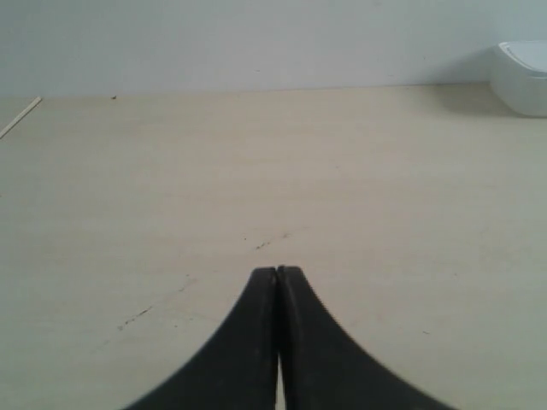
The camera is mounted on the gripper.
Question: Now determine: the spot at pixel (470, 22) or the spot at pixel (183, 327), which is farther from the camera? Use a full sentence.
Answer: Of the spot at pixel (470, 22) and the spot at pixel (183, 327), the one farther from the camera is the spot at pixel (470, 22).

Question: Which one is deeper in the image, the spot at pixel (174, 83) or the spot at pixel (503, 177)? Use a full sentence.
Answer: Of the spot at pixel (503, 177) and the spot at pixel (174, 83), the one sitting further away is the spot at pixel (174, 83).

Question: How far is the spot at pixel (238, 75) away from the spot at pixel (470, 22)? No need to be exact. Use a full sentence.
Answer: Between the spot at pixel (238, 75) and the spot at pixel (470, 22), the distance is 0.35 m.

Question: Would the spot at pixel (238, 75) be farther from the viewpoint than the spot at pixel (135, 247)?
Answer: yep

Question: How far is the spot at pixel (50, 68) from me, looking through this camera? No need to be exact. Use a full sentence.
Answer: The depth of the spot at pixel (50, 68) is 0.66 m.

